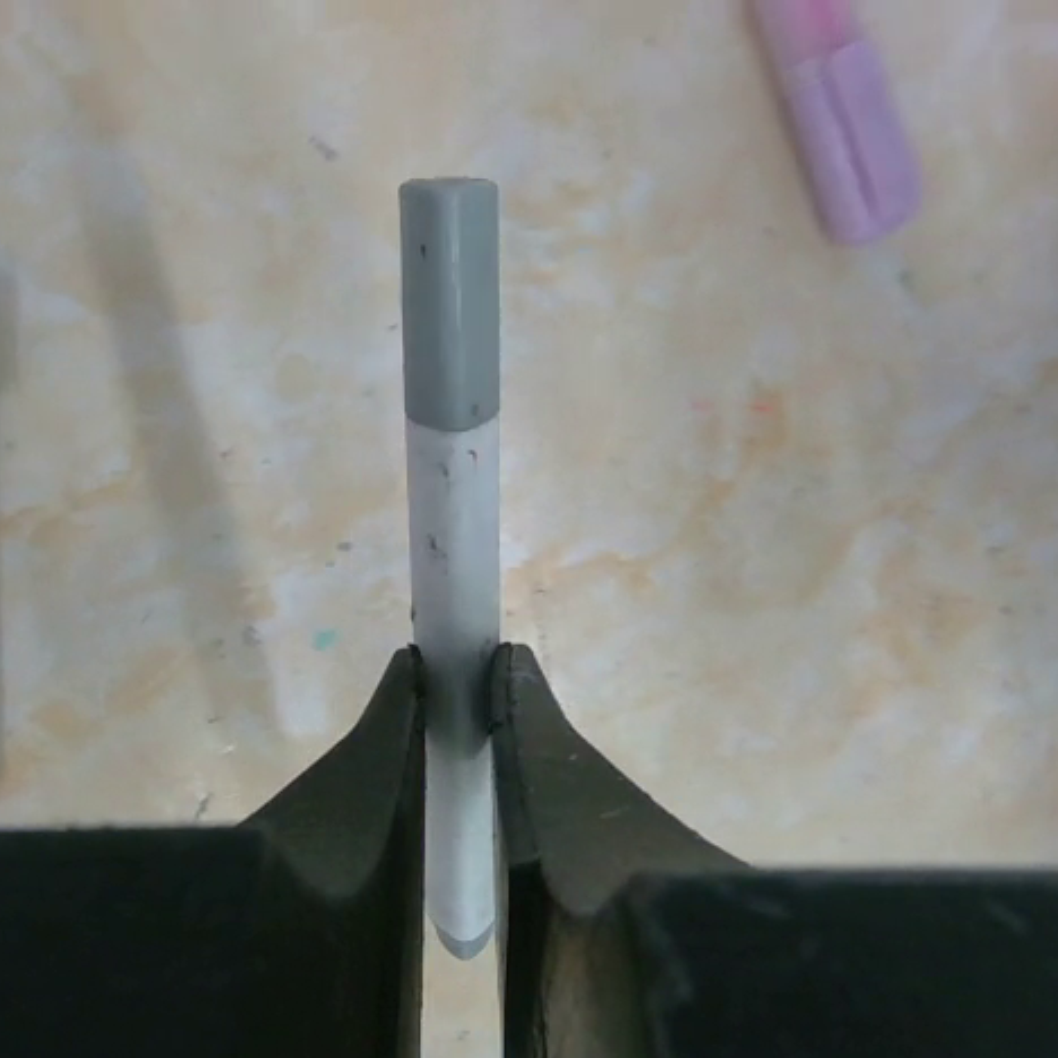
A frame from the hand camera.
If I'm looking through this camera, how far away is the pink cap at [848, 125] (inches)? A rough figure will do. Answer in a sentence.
From where the picture was taken, the pink cap at [848, 125] is about 9 inches away.

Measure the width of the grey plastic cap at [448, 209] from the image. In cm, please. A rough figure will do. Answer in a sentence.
The grey plastic cap at [448, 209] is approximately 1 centimetre in width.

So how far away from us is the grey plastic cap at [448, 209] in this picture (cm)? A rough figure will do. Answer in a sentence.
The distance from the camera to the grey plastic cap at [448, 209] is 12 centimetres.

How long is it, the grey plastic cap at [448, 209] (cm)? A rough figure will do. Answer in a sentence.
The maximum extent of the grey plastic cap at [448, 209] is roughly 3 centimetres.

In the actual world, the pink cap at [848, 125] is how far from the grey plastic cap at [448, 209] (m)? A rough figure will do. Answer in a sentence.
A straight line from the pink cap at [848, 125] to the grey plastic cap at [448, 209] would be 0.16 metres long.

